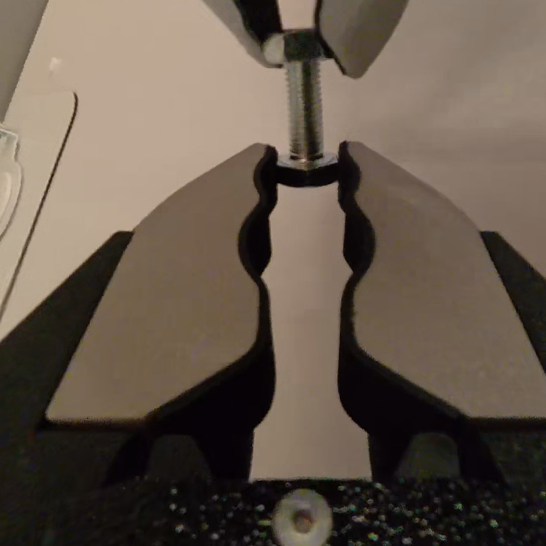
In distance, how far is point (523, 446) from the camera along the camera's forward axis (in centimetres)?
6.4

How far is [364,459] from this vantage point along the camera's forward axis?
165mm

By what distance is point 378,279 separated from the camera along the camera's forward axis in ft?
0.28

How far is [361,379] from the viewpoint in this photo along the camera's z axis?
7.4cm

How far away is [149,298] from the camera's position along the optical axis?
0.278 feet

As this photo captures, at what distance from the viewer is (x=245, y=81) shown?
24.9cm

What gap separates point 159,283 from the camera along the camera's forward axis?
0.286 feet
